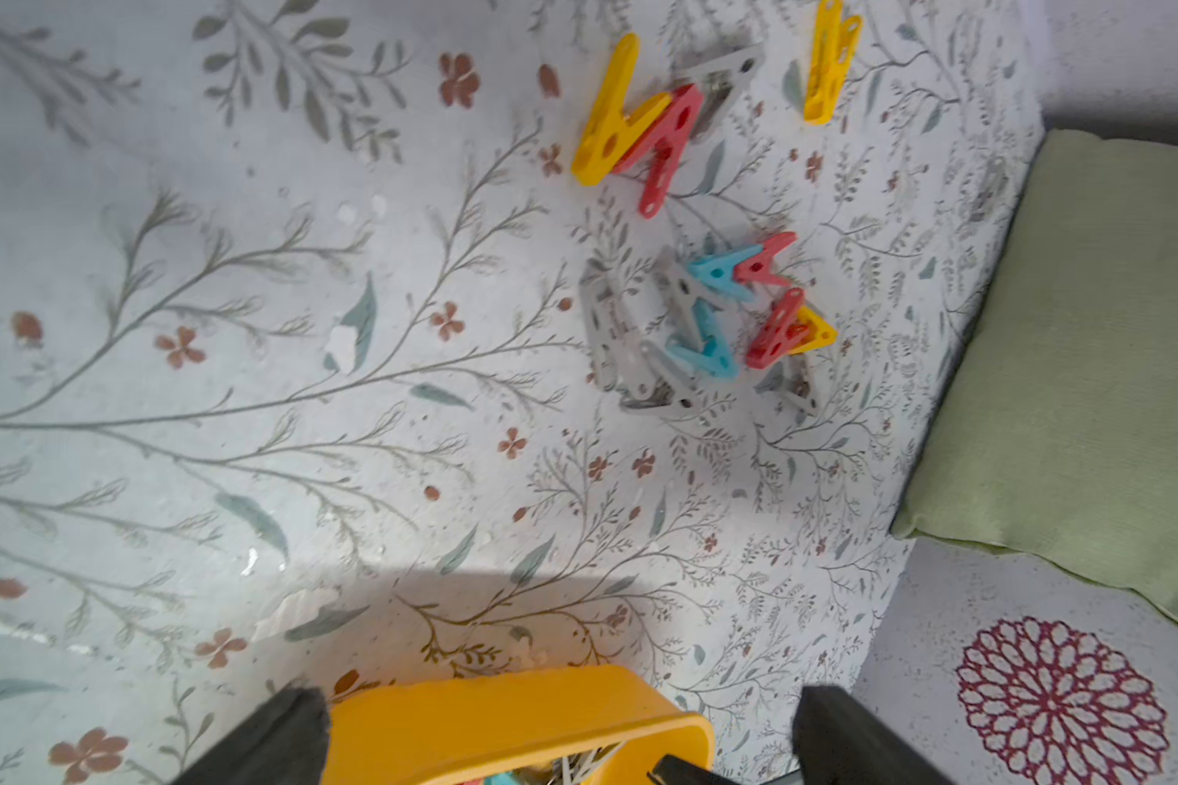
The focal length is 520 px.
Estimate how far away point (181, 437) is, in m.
0.162
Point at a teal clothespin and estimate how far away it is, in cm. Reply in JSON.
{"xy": [714, 267], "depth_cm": 27.1}
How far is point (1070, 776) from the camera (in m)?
0.566
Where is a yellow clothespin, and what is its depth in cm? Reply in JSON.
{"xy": [612, 130], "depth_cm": 21.1}
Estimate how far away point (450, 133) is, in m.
0.186
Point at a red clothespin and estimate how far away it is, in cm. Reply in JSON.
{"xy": [668, 136], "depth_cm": 23.0}
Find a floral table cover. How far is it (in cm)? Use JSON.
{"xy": [253, 450], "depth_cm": 17.5}
